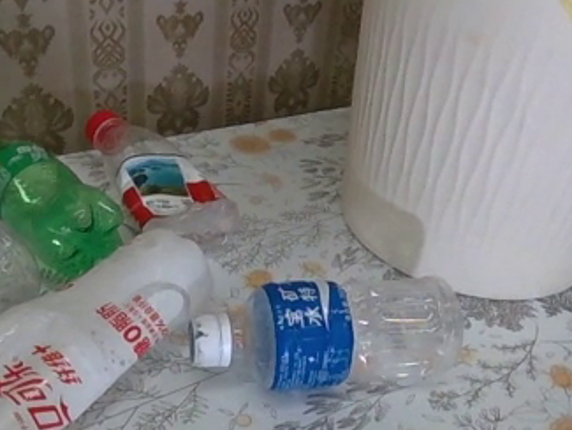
Tell me the distance from the camera to the surface at [127, 80]. Report lengths in m. No need to be exact.
~0.65 m
Tell me the distance from the camera to the surface at [300, 217]. Report lengths in m. No need to be exact.
~0.58 m
Tell me the distance from the camera to the surface at [83, 159]. Report lengths in m. No need to be exact.
~0.61 m
